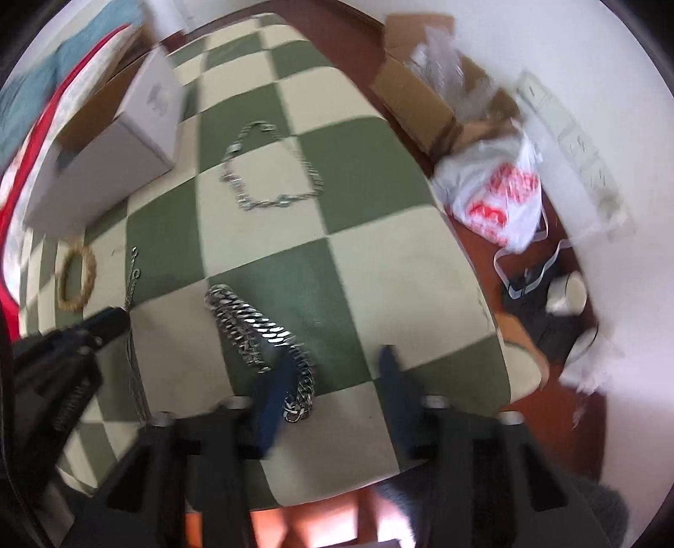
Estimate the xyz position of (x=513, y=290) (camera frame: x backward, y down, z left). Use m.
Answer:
(-0.525, 0.009, -0.435)

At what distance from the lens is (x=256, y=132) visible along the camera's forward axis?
0.159 meters

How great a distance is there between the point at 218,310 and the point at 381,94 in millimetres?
715

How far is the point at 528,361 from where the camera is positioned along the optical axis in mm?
157

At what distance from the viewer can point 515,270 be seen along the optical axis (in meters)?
0.537

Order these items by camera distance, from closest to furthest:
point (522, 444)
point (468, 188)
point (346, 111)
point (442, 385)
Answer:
point (522, 444) → point (442, 385) → point (346, 111) → point (468, 188)

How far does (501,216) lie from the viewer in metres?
0.455

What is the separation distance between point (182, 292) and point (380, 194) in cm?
13.4

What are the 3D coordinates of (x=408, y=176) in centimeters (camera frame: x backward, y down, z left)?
(-14.4, -6.7, -4.5)

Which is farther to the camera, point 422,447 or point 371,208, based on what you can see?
point 371,208

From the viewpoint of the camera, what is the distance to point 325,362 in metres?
0.130

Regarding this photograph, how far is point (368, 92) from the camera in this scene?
2.294 ft

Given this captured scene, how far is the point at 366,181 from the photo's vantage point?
14.5cm

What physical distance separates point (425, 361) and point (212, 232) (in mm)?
144

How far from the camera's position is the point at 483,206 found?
18.24 inches

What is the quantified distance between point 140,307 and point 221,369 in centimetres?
7.9

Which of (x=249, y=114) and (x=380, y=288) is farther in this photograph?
(x=249, y=114)
